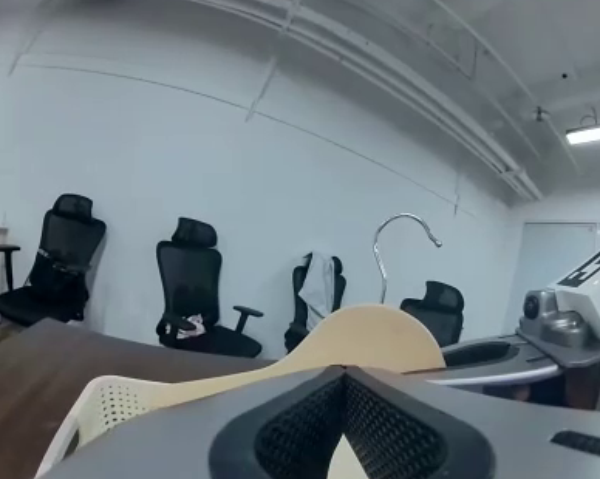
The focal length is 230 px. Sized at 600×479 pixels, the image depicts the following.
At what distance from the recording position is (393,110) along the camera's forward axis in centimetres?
221.0

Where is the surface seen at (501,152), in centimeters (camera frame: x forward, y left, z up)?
(188.8, -213.5, 99.7)

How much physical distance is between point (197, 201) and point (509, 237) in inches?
156.45

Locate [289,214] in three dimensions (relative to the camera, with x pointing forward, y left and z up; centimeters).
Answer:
(194.4, 8.5, 21.1)

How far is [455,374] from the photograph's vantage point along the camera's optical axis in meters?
0.099

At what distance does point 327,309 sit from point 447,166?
7.235 feet

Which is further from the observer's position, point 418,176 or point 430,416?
point 418,176

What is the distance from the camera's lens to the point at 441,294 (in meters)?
1.171

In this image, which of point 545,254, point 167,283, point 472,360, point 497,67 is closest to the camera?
point 472,360

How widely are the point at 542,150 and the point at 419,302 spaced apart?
3419mm

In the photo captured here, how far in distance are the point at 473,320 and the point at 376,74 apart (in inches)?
120.24

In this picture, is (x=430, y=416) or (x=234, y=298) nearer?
(x=430, y=416)

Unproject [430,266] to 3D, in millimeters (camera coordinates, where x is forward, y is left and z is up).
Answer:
(2267, -1411, -290)

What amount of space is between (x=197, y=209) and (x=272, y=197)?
59.9 cm

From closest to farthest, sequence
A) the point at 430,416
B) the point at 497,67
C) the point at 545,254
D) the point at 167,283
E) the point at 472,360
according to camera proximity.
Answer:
the point at 430,416
the point at 472,360
the point at 167,283
the point at 497,67
the point at 545,254

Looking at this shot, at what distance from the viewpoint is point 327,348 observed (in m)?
0.152

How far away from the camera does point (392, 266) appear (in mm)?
2148

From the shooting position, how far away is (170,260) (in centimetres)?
147.2

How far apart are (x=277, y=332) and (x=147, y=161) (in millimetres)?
1724

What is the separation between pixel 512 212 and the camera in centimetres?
265.4

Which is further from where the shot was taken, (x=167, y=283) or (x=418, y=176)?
(x=418, y=176)

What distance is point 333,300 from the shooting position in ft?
6.160

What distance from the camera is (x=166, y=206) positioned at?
172.2cm
